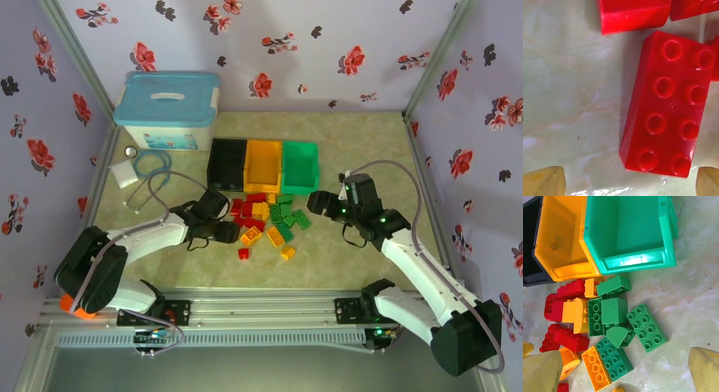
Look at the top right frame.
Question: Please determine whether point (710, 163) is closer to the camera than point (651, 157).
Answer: No.

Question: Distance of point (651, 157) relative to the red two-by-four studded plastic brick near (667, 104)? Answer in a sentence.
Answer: The estimated distance from point (651, 157) to the red two-by-four studded plastic brick near (667, 104) is 0.025 m.

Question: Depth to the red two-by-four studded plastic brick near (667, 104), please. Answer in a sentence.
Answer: The red two-by-four studded plastic brick near (667, 104) is at a depth of 0.098 m.

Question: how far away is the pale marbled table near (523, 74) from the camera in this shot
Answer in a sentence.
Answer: From the viewpoint of this photo, the pale marbled table near (523, 74) is 0.104 m away.

